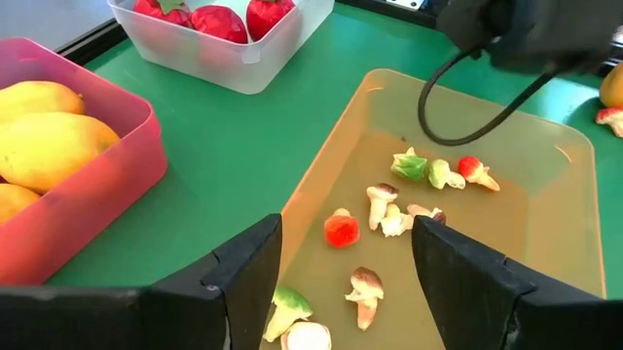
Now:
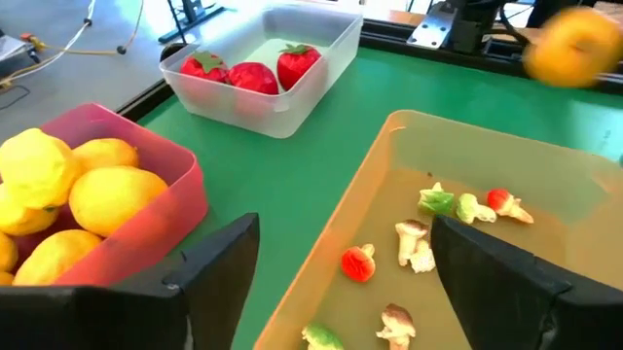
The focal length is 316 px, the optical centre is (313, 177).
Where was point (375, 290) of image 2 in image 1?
[345, 253]
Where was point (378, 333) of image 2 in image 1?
[346, 296]
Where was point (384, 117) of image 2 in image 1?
[360, 75]
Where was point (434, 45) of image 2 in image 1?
[414, 5]
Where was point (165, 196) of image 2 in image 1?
[117, 150]
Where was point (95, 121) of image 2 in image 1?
[28, 59]
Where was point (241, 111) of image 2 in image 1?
[206, 60]
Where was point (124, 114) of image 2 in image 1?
[66, 54]
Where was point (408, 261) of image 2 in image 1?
[378, 224]
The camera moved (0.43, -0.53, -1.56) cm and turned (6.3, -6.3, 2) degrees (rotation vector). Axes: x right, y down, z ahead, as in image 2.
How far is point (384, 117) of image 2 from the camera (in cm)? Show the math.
Match in image 1: (360, 75)
Lens distortion: small
With the camera's turn undone = (360, 75) rotated by (-6.3, 6.3, -2) degrees = (391, 108)
Disparity in y = 108 - 117 = -9 px, too small to triangulate
Estimated depth ~ 40.1 cm
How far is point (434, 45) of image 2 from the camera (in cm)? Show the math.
Match in image 1: (414, 5)
Lens distortion: small
With the camera's turn undone = (414, 5) rotated by (-6.3, 6.3, -2) degrees = (442, 38)
Disparity in x = 442 - 434 = 8 px, too small to triangulate
Estimated depth ~ 47.5 cm
